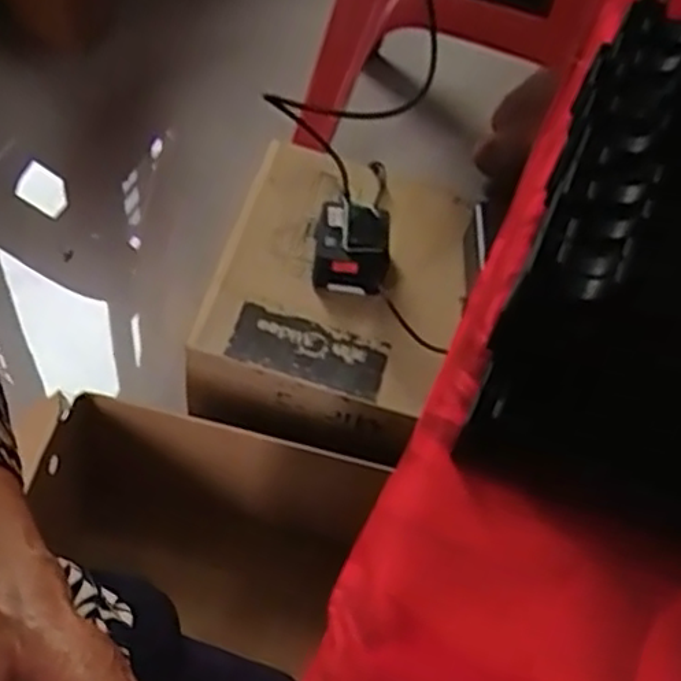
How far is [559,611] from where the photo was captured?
35.3cm

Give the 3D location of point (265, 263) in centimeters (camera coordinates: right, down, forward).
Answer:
(-8.4, -7.4, 87.9)

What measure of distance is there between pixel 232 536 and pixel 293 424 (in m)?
0.148

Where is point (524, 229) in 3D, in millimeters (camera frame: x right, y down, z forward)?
(104, -58, 508)

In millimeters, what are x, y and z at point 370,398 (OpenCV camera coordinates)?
(27, 61, 791)

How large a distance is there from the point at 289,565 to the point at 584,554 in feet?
1.705

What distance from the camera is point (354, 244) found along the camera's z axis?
0.851 m

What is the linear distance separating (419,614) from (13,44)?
1248 millimetres

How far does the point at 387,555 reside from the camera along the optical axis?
1.220ft

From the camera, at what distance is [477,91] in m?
1.307

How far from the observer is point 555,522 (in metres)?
0.379

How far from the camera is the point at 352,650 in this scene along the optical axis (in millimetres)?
328

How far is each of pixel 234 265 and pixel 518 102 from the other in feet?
1.911

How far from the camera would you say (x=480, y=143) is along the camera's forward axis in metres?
1.331

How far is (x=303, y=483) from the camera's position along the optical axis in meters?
0.791

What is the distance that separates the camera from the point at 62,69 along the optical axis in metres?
1.295

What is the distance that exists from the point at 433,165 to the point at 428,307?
45.6cm
